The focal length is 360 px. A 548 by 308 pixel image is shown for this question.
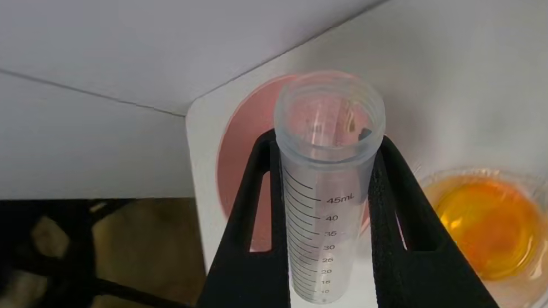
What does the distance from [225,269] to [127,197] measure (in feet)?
2.70

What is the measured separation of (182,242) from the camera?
153.9 centimetres

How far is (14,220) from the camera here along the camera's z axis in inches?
34.64

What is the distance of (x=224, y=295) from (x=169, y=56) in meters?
0.31

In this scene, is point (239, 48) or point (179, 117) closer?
point (239, 48)

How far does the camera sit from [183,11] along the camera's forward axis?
288 millimetres

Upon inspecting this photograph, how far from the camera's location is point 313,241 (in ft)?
0.41

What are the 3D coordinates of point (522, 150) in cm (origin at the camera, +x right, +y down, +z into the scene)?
(18.4, -0.3, 25.4)

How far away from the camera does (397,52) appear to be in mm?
314

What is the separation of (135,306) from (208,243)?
4.659ft

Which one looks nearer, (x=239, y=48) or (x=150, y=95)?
(x=239, y=48)

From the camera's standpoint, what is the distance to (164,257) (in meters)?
1.59

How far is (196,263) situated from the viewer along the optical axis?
1.49 metres

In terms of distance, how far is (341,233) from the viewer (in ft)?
0.41

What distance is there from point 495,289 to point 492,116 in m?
0.13

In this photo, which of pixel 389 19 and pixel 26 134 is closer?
pixel 389 19

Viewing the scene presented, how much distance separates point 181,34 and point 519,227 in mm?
310

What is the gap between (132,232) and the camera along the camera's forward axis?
172.2 centimetres

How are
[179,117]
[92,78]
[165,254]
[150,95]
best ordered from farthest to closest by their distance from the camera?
[165,254] → [179,117] → [150,95] → [92,78]

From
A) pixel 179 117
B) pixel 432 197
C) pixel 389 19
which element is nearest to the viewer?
pixel 432 197

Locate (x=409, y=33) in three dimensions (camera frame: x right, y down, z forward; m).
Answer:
(0.119, -0.106, 0.309)

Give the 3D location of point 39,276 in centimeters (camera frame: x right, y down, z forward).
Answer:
(-59.8, 31.3, 94.2)

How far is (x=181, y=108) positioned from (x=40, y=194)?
383 mm
